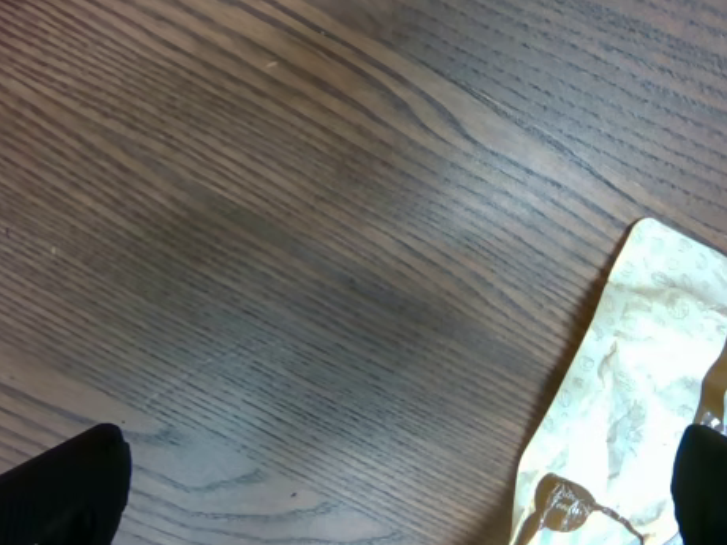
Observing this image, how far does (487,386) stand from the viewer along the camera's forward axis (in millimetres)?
195

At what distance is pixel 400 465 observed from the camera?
0.669 ft

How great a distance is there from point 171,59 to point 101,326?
0.329 ft

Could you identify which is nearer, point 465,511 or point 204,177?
point 204,177

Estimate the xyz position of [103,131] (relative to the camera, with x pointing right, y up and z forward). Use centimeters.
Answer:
(-9.0, 4.9, 18.3)

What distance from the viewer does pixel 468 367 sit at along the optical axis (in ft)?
0.64

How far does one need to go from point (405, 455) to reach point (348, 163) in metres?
0.12

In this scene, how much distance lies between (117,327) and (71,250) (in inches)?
1.28

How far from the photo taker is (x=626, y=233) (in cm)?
18.1

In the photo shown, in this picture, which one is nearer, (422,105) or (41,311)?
(422,105)

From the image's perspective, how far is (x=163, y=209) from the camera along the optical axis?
18.7cm

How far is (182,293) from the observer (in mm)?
193

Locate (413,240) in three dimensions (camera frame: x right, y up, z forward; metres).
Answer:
(0.018, 0.011, 0.186)

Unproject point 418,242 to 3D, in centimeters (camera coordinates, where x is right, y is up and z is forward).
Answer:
(2.0, 1.1, 18.6)

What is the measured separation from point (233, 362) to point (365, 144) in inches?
3.75

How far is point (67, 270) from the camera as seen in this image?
0.635 feet

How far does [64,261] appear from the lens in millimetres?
193

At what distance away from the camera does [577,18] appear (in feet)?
0.55

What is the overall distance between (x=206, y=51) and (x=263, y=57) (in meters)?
0.02

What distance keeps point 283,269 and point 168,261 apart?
0.04m
